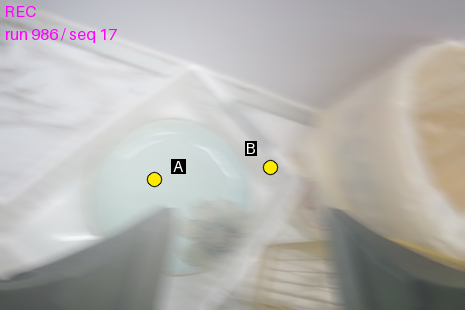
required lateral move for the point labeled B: right
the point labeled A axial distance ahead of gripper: 17 cm
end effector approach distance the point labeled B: 20 cm
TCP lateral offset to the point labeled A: left: 13 cm
